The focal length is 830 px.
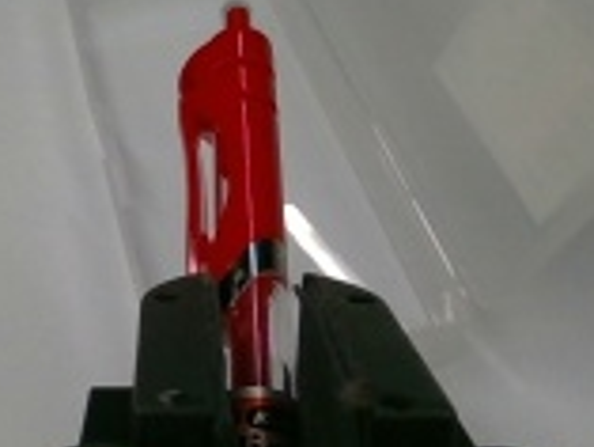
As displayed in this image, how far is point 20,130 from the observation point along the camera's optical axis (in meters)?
0.250

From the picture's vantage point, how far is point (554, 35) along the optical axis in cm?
17.9

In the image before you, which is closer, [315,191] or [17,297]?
[17,297]

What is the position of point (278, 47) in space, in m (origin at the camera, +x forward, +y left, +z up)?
(0.277, 0.007, 0.057)

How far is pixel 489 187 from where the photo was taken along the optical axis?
0.196m

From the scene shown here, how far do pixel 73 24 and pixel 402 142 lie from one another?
0.388ft

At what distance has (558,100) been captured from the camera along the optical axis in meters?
0.177

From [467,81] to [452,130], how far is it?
13mm

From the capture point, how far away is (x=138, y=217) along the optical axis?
229mm

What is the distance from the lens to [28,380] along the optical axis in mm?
194

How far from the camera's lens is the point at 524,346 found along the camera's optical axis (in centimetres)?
20.6

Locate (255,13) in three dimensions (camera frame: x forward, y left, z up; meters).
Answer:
(0.289, 0.015, 0.072)

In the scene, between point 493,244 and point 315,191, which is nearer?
point 493,244

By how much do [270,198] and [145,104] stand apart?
0.165 meters

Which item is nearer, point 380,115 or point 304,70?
point 380,115

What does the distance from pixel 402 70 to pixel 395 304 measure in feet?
0.213

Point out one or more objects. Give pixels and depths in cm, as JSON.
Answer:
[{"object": "red pen", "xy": [236, 168], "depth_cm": 10.7}]

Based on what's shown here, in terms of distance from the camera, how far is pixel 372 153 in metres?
0.246
